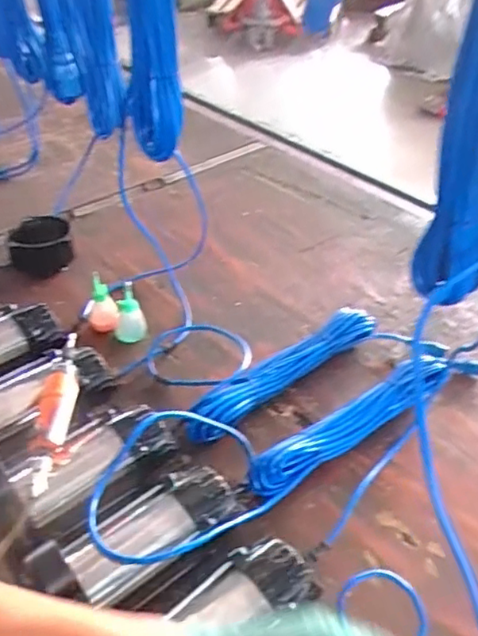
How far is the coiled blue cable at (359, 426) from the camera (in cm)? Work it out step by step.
Endpoints: (250, 487), (445, 361)
True span ~ 32.7 cm
Apparent span = sqrt((445 - 250)**2 + (487 - 361)**2) = 232 px
Focal length ~ 590 px
Distance = focal length * true span / apparent span = 590 * 32.7 / 232 = 83.2 cm
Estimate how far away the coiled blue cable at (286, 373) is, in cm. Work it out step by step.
Endpoints: (186, 434), (366, 312)
True span ~ 33.4 cm
Apparent span = sqrt((366 - 186)**2 + (434 - 312)**2) = 217 px
Distance = focal length * true span / apparent span = 590 * 33.4 / 217 = 90.8 cm
